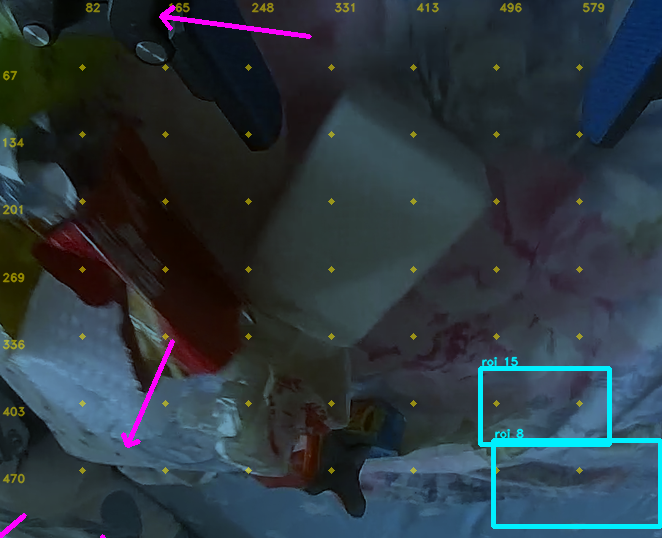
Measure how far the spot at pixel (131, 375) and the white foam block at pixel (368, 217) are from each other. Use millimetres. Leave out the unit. 113
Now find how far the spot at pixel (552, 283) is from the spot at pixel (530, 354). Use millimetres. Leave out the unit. 42
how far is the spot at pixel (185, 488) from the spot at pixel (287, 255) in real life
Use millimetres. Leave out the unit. 552
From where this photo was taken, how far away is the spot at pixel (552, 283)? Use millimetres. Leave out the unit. 162
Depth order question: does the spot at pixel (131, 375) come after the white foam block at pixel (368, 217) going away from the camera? yes
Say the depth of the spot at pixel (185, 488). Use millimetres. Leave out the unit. 550
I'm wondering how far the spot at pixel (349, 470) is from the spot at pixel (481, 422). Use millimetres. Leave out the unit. 75
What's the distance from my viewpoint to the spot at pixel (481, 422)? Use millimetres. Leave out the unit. 223
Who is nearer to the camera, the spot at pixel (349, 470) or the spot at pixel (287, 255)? spot at pixel (287, 255)
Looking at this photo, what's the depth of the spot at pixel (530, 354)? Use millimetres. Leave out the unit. 188
